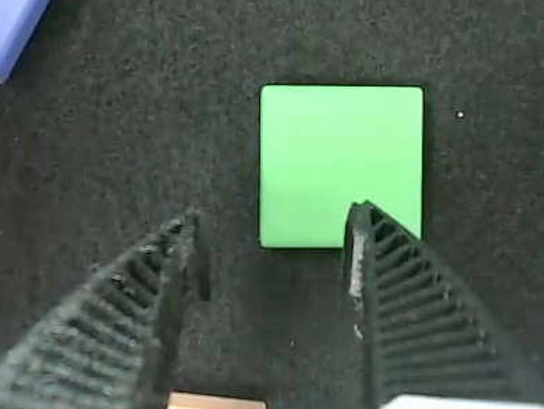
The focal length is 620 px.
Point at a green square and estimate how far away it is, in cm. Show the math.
Location: (340, 147)
Endpoints: (261, 166), (421, 166)
Span in pixels = 421 − 261 = 160 px
Actual span ≈ 3.5 cm
Distance = focal length × actual span ÷ span in pixels = 620 × 3.5 ÷ 160 = 13.6 cm
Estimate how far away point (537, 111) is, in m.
0.14
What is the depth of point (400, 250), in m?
0.11
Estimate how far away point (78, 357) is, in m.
0.09
